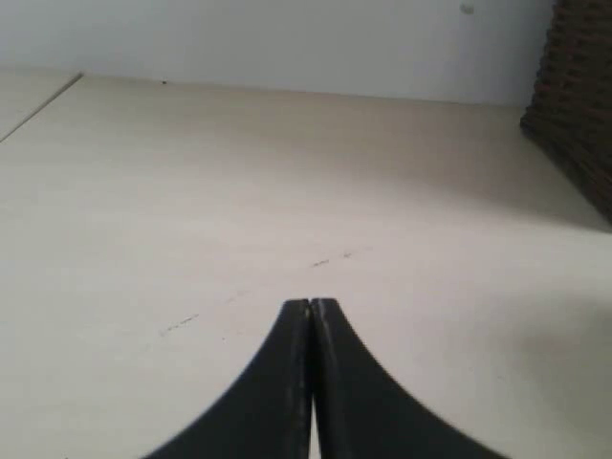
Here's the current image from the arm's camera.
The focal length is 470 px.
[request] Depth estimate for point x=498, y=251, please. Answer in a sentence.
[reply] I'd say 16.0 inches.
[request] Depth estimate for point x=159, y=64, please. Answer in a sentence.
[reply] I'd say 25.9 inches.
[request] Depth estimate for point x=102, y=444, please. Answer in a sentence.
[reply] I'd say 10.2 inches.
[request] Depth estimate for point x=245, y=207, please. Answer in a sentence.
[reply] I'd say 17.2 inches.
